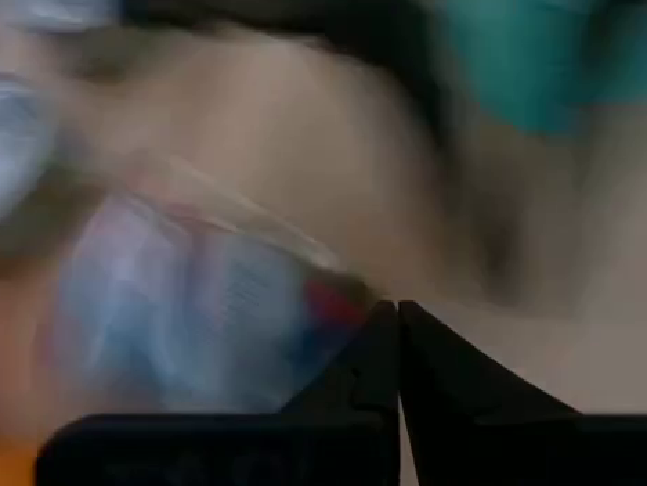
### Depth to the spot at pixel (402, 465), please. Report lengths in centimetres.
14.0 cm

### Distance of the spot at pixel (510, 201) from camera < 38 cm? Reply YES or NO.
YES

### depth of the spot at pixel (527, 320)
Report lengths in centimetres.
14.8 cm

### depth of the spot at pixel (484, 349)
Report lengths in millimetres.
148 mm

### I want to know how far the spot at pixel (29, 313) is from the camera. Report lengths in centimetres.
19.4 cm

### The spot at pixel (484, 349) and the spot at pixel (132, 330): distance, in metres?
0.132 m

